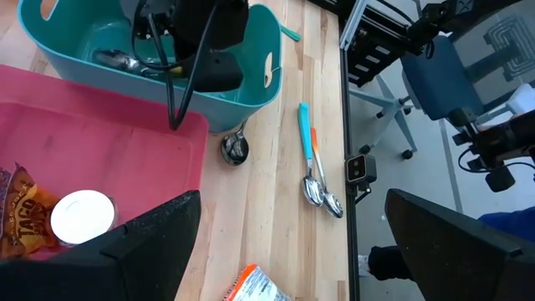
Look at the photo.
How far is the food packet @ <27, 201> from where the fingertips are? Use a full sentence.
Distance from the claw tips to the food packet @ <27, 201> is estimated at 9.5 inches.
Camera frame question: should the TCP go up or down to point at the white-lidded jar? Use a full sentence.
In the wrist camera image, pointing straight at the white-lidded jar requires the gripper to move down.
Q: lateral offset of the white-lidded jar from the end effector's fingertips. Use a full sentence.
To line the gripper up with the white-lidded jar, it needs to move 6.4 inches to the left.
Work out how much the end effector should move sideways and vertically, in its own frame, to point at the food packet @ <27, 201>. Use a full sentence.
The alignment correction needed for the food packet @ <27, 201> in the tool frame is 8.3 inches to the left and 2.3 inches down.
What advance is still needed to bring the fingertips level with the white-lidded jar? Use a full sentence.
The white-lidded jar lies ahead of the gripper tips, along the gripper axis, by 3.5 inches.
